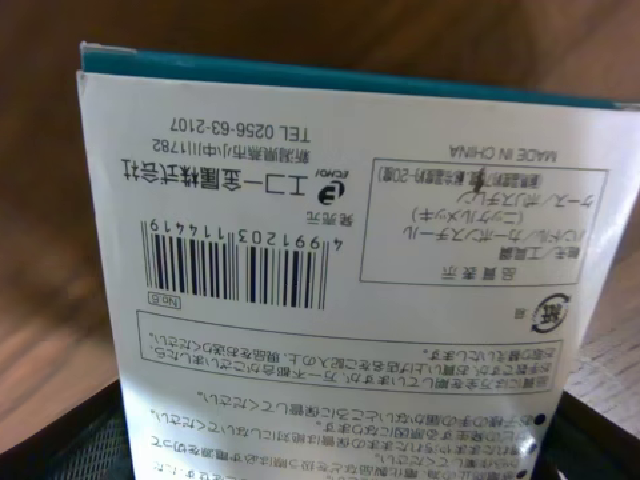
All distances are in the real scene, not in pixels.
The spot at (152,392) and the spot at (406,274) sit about 1.8 in from each other.
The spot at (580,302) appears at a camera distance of 2.6 in.
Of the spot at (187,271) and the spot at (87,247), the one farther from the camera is the spot at (87,247).
